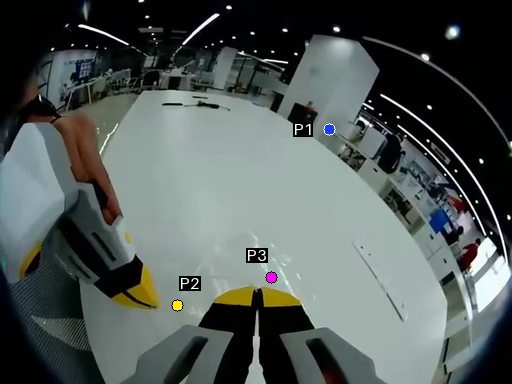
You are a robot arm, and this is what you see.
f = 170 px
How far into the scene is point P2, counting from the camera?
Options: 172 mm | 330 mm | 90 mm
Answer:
172 mm
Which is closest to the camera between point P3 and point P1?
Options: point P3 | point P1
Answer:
point P3
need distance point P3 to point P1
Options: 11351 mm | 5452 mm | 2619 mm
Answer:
2619 mm
